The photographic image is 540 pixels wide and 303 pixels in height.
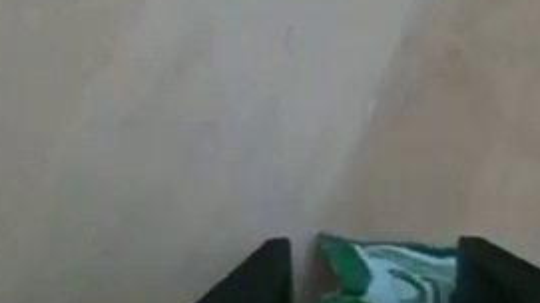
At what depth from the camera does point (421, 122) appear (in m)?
0.124

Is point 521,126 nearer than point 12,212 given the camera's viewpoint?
No

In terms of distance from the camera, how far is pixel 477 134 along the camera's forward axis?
127 millimetres

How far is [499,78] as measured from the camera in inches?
5.19

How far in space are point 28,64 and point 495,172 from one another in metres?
0.088

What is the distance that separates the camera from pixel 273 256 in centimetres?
9.9

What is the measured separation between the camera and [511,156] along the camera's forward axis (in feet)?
0.421

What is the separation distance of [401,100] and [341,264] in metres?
0.036

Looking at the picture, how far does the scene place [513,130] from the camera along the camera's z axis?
13.0cm

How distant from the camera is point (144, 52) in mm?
112

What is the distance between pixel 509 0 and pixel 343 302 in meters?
0.077

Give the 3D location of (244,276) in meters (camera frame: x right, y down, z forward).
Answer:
(-0.003, 0.017, 0.090)

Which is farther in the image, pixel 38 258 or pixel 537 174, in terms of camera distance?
pixel 537 174

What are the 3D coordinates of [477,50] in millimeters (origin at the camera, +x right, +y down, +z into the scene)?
(43, -21, 132)

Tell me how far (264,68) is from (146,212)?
33 mm

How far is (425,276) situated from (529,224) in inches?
1.27

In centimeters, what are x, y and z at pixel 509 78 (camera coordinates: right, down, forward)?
(5.0, -1.5, 13.2)

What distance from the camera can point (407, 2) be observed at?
0.129 metres

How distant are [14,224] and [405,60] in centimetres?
7.6

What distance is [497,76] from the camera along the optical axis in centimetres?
13.2
